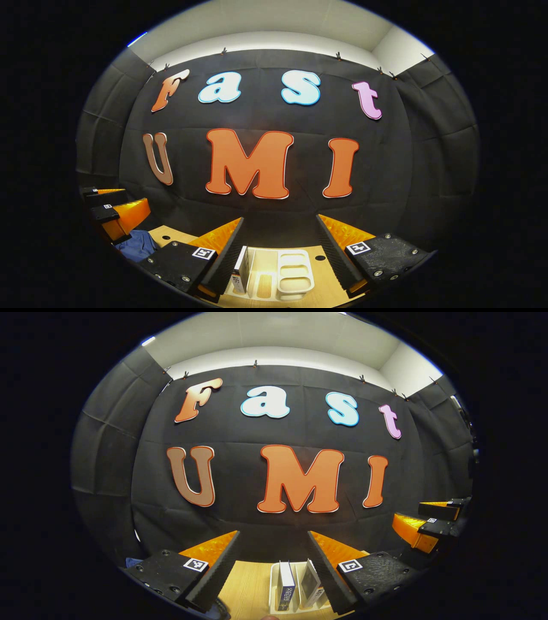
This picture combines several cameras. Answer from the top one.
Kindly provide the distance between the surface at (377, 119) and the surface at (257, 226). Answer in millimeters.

~910 millimetres.

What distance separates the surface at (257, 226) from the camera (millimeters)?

~578 millimetres.

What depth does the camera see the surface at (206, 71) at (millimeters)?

~576 millimetres.

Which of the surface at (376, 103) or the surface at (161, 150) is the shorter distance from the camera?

The surface at (161, 150).

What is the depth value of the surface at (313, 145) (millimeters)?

~558 millimetres.

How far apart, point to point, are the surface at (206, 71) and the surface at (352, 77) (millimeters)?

~893 millimetres.

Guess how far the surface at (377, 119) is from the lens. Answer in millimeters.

~592 millimetres.

